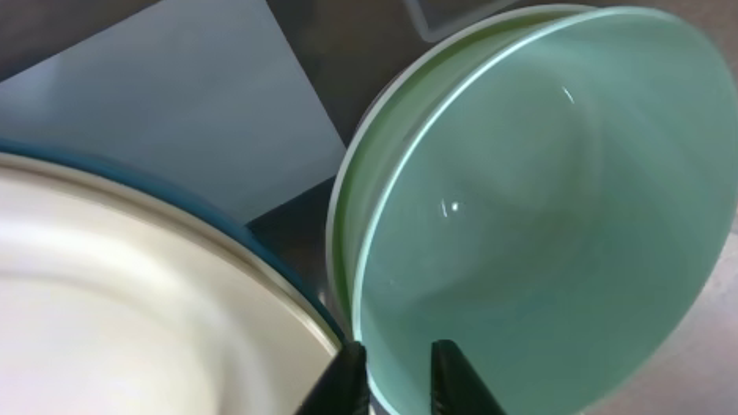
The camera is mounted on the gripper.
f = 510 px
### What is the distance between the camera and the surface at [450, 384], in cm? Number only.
7.5

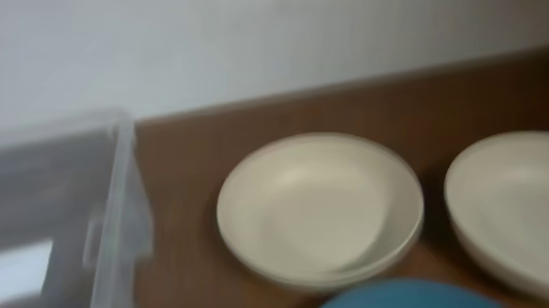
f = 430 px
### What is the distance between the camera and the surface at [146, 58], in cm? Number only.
61.6

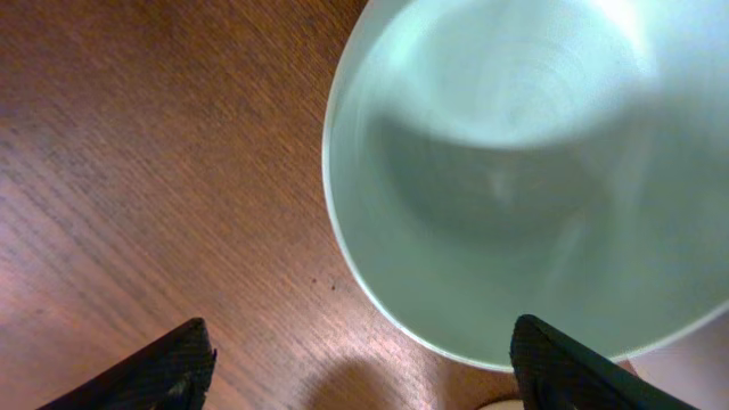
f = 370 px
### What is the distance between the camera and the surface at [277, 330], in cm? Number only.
15.5

